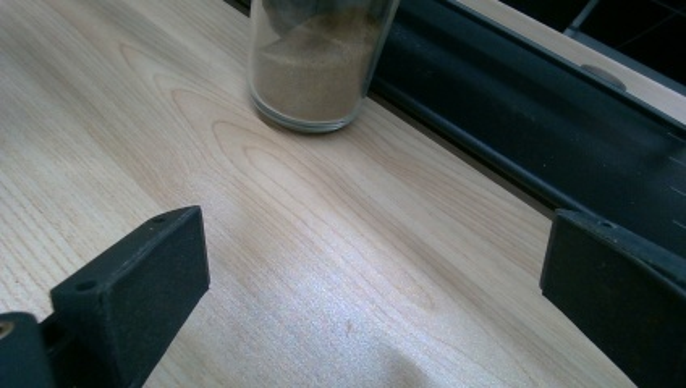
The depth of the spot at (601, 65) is 39.6 centimeters.
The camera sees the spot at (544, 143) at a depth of 21.7 centimeters.
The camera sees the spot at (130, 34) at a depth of 19.3 centimeters.
